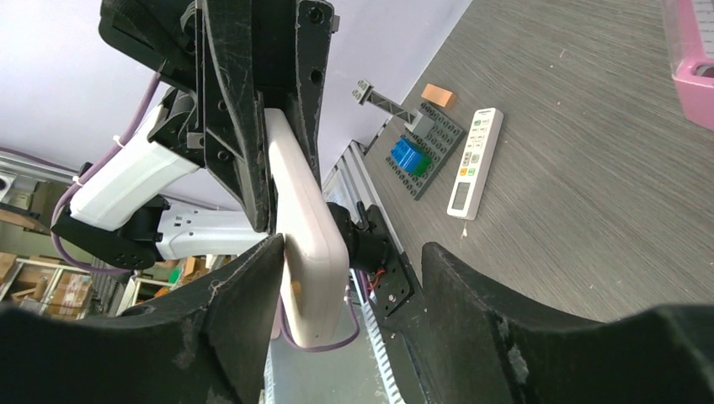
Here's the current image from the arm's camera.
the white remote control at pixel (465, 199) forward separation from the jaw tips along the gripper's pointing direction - 8.5 inches
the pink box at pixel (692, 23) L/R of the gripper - right
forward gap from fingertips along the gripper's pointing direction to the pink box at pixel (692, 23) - 6.2 inches
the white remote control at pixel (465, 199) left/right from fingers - right: 5.4 inches
